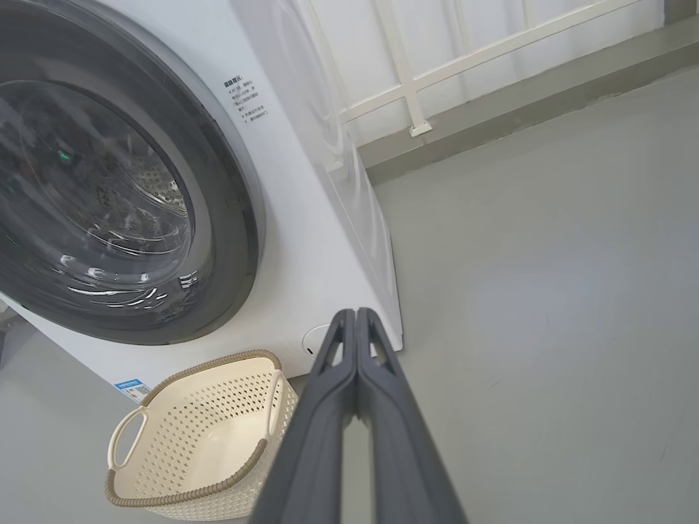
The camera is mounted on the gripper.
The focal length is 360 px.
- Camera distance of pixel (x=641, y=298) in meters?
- 0.517 metres
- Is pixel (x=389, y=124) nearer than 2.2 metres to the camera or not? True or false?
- True
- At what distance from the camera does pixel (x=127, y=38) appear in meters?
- 0.304 metres
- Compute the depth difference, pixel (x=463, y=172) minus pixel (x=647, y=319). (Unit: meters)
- 0.582 metres
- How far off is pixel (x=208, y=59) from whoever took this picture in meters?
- 0.355 metres
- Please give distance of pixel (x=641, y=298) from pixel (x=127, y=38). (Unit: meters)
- 0.705 metres
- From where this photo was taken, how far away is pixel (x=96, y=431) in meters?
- 0.791 metres
